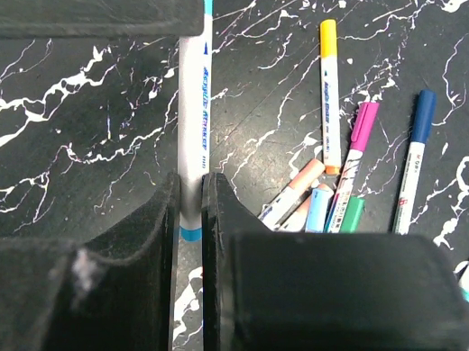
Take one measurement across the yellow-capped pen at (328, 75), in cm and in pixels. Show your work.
Physical size ≈ 12.1 cm
Endpoints: (327, 20), (332, 174)
Size in the image = sqrt((332 - 327)^2 + (174 - 20)^2) = 154 px
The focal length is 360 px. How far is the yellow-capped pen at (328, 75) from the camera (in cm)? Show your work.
Distance = focal length * physical size / size in the image = 360 * 12.1 / 154 = 28.3 cm
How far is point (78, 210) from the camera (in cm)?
28.0
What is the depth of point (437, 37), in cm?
28.7
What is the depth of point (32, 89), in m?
0.289
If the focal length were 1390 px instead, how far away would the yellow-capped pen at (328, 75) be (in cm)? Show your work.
Distance = focal length * physical size / size in the image = 1390 * 12.1 / 154 = 109.2 cm
